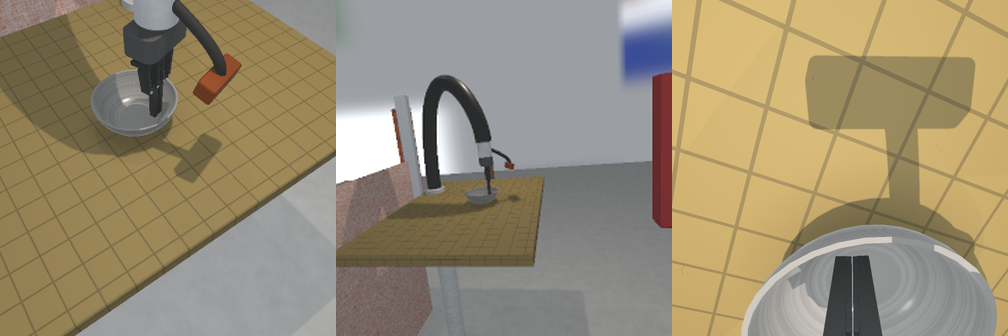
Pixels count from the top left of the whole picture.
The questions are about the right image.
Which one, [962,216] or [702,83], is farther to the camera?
[962,216]

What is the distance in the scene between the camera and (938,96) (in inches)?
4.16

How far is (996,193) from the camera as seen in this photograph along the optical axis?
12.3 cm

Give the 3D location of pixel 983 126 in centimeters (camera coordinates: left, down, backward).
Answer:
(-8.3, -2.4, -11.0)

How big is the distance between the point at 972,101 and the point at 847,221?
0.10 metres

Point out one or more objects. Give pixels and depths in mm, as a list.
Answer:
- bowl (900,283): 140 mm

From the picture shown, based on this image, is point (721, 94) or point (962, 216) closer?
point (721, 94)

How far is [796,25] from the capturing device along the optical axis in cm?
9.7

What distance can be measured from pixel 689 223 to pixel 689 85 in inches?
3.18

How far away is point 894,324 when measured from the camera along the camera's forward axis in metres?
0.14

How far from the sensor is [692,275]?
142mm

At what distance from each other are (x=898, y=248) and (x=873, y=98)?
9.5 centimetres

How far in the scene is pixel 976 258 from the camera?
5.47 inches

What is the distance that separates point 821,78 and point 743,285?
14.6 centimetres

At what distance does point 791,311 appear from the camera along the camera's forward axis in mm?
131

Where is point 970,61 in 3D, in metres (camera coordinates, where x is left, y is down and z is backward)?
(-0.068, -0.055, -0.100)

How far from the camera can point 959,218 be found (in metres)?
0.13
